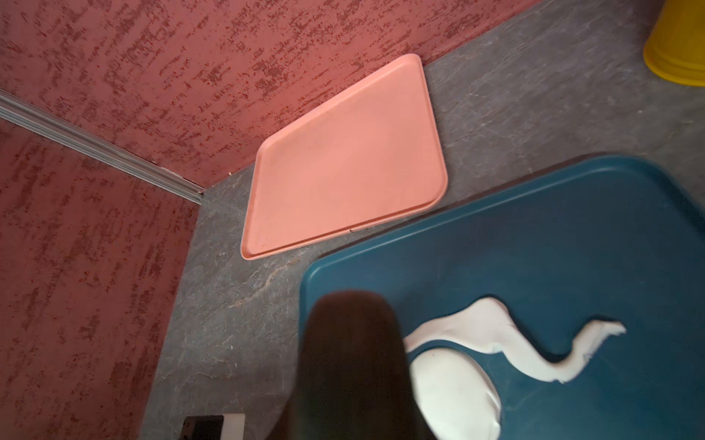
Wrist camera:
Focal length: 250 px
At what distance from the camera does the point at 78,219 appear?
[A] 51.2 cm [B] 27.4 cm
A
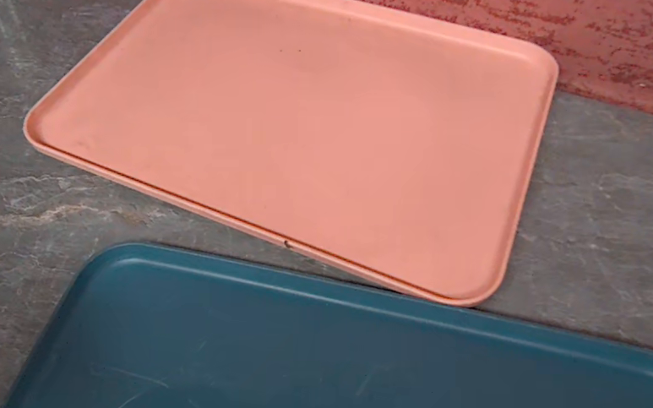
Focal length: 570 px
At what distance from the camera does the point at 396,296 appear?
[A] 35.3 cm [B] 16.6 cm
A
